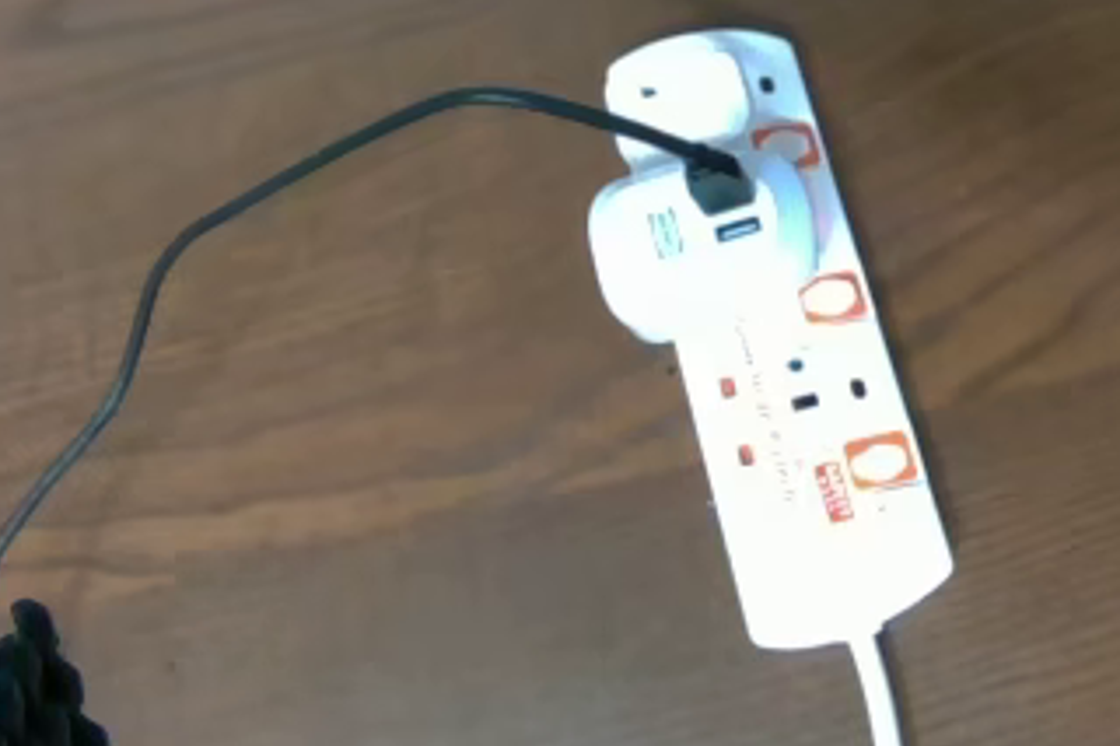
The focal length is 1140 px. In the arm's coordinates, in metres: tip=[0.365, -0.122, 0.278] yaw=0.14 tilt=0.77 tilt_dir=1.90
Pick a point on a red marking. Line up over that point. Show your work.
Red marking: at (827, 471)
Where the gripper would land: (771, 669)
Error right in the image ≈ 0.021 m
Error up in the image ≈ 0.059 m
Image right, in the arm's axes = (cos(yaw), sin(yaw)) = (cos(0.14), sin(0.14)) = (0.990, 0.140)
Image up, in the arm's axes = (-sin(yaw), cos(yaw)) = (-0.140, 0.990)
Move = error right · image right + error up · image up = 0.021 · (0.990, 0.140) + 0.059 · (-0.140, 0.990) = (0.013, 0.061) m
Target = tip + move = (0.365, -0.122) + (0.013, 0.061) = (0.378, -0.061) m
Length of the move = √(0.013² + 0.061²) = 0.062 m
Lined up before the move (within 0.02 m)? 0.062 ≥ 0.02, so no
